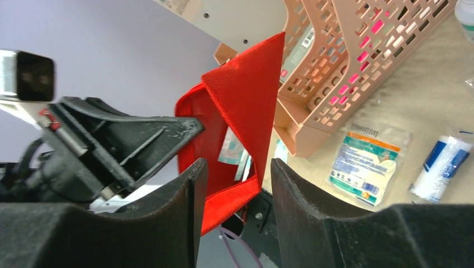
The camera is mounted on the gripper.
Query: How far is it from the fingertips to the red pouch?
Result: 1.6 inches
